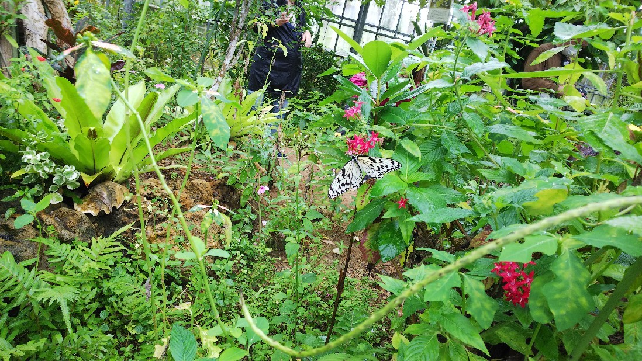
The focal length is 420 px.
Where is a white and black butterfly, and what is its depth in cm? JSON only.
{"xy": [358, 171], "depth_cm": 68.8}
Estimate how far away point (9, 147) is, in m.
1.075
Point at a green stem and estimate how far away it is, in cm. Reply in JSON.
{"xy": [176, 208], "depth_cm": 54.0}
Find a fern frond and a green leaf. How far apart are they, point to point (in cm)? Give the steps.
Fern frond: pixel (60, 299), depth ≈ 74.9 cm
Green leaf: pixel (568, 291), depth ≈ 44.7 cm
Difference across the image ≈ 74.1 cm
Depth difference = 74.9 - 44.7 = 30.2 cm
Total distance = sqrt(difference across the image^2 + depth difference^2) = sqrt(74.1^2 + 30.2^2) = 80.0 cm
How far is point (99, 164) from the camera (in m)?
1.148
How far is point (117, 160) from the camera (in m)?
1.219
